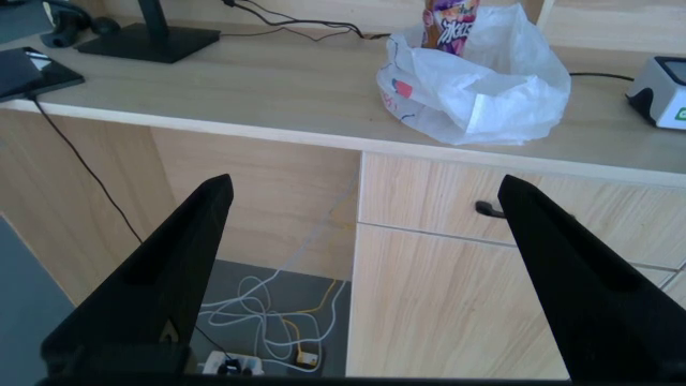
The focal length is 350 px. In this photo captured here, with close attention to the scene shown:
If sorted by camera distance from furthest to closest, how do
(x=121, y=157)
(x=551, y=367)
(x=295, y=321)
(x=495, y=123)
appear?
(x=295, y=321) > (x=121, y=157) > (x=551, y=367) > (x=495, y=123)

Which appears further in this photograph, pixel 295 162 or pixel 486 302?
pixel 295 162

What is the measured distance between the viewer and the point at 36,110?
47.4 centimetres

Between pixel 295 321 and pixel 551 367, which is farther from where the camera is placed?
pixel 295 321

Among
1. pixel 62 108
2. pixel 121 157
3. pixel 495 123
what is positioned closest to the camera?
pixel 495 123

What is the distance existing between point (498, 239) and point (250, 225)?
0.868 m

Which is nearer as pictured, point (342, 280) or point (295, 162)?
point (295, 162)

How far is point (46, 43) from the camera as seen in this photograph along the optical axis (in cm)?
62.4

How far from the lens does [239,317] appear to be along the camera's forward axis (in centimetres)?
115.4

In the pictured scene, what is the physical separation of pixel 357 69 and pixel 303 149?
388mm

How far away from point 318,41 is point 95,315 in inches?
27.44

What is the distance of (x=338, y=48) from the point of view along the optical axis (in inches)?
25.65

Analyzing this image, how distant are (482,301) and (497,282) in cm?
5.0

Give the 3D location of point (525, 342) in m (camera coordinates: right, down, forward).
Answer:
(0.303, 0.232, 0.593)

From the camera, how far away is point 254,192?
3.479 feet

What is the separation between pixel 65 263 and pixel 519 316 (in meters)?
0.970

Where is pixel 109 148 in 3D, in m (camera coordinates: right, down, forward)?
(-0.580, -0.136, 0.867)

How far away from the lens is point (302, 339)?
3.618 feet

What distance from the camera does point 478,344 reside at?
62.3cm

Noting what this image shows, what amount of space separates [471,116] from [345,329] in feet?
3.053

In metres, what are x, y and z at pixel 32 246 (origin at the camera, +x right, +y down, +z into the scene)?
(-0.663, 0.089, 0.748)

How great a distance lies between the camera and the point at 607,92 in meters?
0.525

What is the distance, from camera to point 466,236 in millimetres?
473
